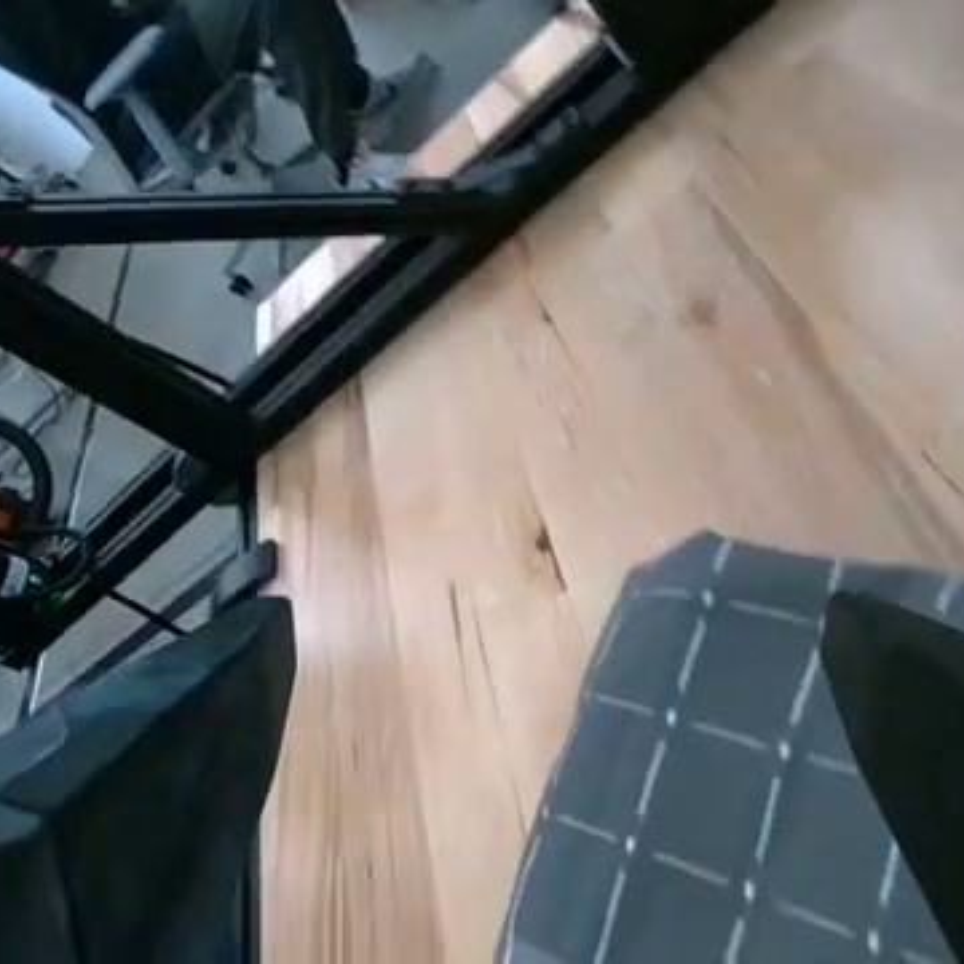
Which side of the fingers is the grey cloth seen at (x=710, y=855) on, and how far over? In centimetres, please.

The left-right offset of the grey cloth seen at (x=710, y=855) with respect to the end effector is 4.6 centimetres right.

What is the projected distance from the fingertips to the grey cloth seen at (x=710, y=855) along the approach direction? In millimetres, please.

Along the tool axis, the grey cloth seen at (x=710, y=855) sits beyond the tool tip by 77 millimetres.

